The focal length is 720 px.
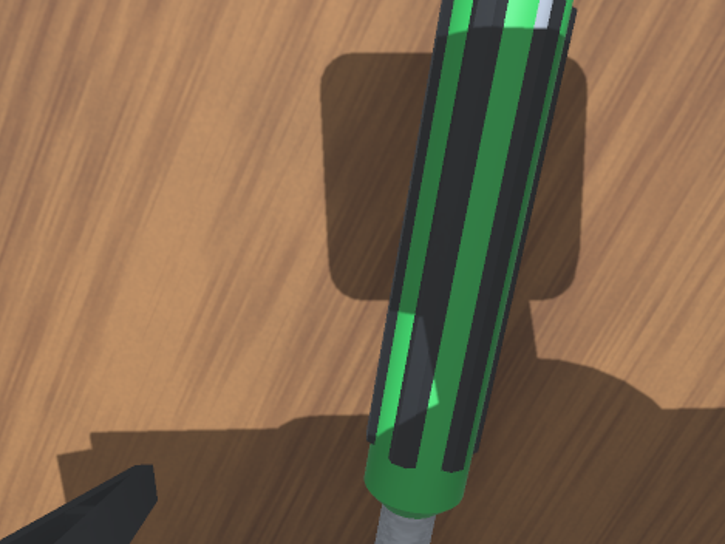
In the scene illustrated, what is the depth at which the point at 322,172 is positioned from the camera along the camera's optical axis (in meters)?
0.11

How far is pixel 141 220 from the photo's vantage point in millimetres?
110

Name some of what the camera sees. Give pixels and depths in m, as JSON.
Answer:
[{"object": "screwdriver", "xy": [458, 260], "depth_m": 0.091}]

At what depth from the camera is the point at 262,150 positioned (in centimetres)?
10.6

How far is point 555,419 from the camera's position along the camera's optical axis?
0.367 feet

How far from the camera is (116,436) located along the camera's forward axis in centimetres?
12.0

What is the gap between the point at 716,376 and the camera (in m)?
0.11

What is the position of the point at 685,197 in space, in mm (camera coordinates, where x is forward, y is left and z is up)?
(101, -47, 11)

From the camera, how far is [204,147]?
10.7cm

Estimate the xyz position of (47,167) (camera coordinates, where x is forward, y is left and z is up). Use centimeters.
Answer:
(11.0, 4.4, 1.5)

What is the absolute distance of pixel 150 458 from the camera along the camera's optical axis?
120 mm
